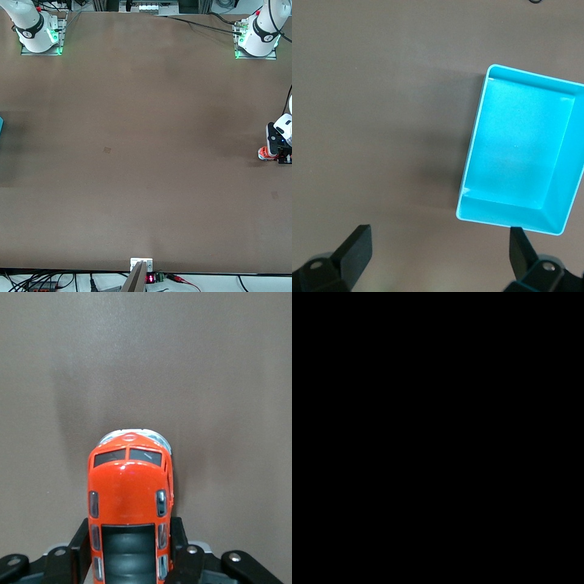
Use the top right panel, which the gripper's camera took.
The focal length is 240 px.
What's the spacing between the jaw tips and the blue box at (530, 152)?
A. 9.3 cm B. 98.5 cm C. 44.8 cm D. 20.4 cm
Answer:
C. 44.8 cm
